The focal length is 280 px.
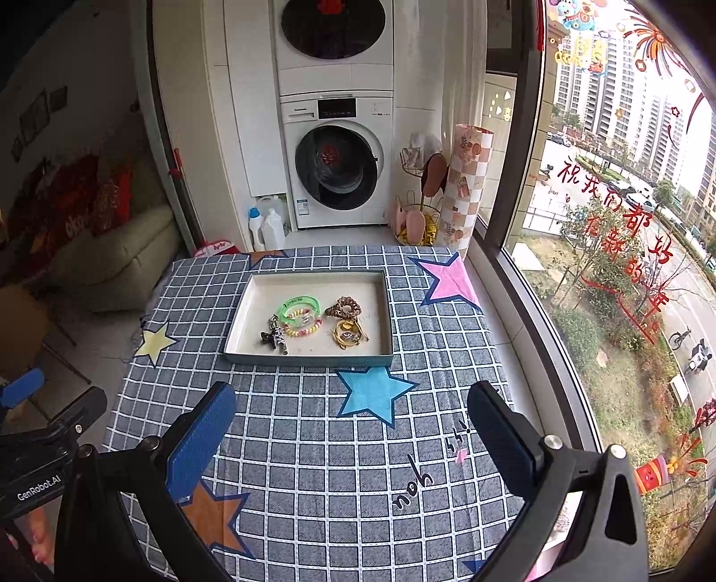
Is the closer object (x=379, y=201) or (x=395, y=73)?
(x=395, y=73)

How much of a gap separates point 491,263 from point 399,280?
3.109ft

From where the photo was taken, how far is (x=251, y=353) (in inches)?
18.55

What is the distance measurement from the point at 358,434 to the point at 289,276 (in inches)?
13.92

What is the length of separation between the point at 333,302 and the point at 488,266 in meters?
1.100

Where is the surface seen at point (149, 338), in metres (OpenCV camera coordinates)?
(-0.451, 0.074, 0.494)

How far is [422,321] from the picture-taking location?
512 millimetres

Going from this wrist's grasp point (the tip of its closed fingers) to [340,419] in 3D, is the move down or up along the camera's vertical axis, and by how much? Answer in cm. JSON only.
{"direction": "down", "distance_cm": 13.5}

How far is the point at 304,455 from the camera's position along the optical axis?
1.153ft

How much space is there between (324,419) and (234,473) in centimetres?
16.5

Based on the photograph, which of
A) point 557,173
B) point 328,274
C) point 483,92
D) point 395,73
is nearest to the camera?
point 328,274

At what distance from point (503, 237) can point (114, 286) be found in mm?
1997

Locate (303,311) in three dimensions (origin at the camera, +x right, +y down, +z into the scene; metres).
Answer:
(-0.091, 0.011, 0.526)

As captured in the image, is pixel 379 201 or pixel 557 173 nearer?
pixel 557 173

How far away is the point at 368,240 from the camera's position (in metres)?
1.641

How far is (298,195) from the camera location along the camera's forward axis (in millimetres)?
1529

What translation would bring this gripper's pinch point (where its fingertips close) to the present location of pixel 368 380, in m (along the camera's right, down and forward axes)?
(0.029, 0.085, 0.307)

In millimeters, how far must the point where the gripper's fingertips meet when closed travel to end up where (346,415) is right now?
297

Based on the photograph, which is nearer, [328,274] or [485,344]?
[485,344]

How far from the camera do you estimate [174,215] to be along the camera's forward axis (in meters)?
1.255

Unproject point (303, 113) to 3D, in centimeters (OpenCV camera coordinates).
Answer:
(-24.2, -99.3, 115.5)

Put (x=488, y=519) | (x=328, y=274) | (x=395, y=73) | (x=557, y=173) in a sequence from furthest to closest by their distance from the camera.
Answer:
(x=395, y=73) → (x=557, y=173) → (x=328, y=274) → (x=488, y=519)

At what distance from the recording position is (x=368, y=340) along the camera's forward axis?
48.5 cm

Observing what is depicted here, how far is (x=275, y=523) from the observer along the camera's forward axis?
279mm

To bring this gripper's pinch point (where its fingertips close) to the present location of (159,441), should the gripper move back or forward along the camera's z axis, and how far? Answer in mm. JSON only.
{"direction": "back", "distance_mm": 64}

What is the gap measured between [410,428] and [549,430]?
84.9cm

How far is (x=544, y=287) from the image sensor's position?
1001mm
